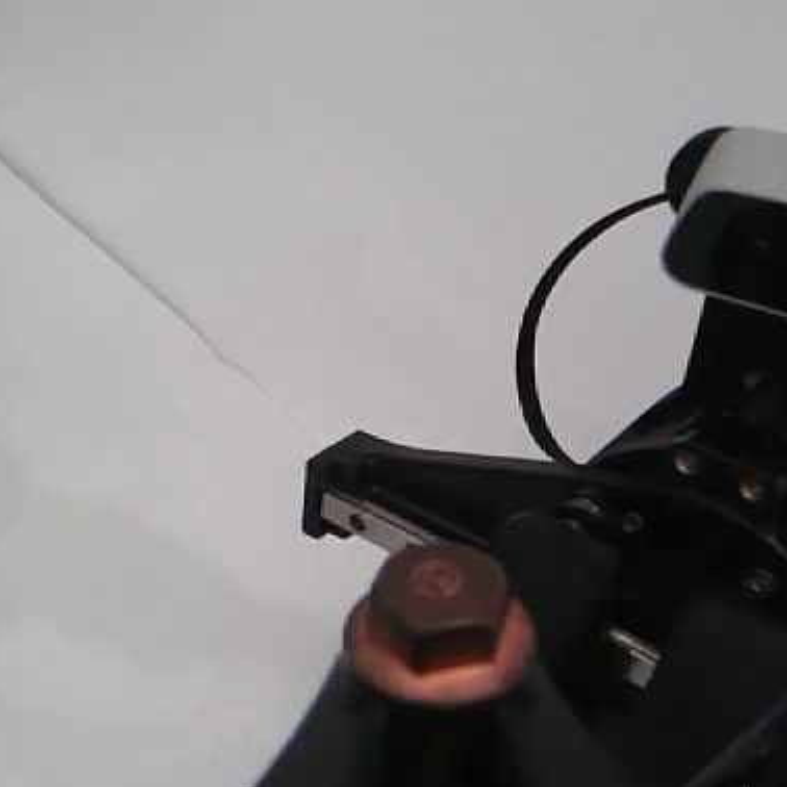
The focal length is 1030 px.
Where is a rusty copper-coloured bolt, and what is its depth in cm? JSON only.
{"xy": [438, 636], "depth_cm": 9.8}
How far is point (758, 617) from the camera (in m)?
0.166
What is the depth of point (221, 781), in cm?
49.5
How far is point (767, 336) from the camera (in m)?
0.196
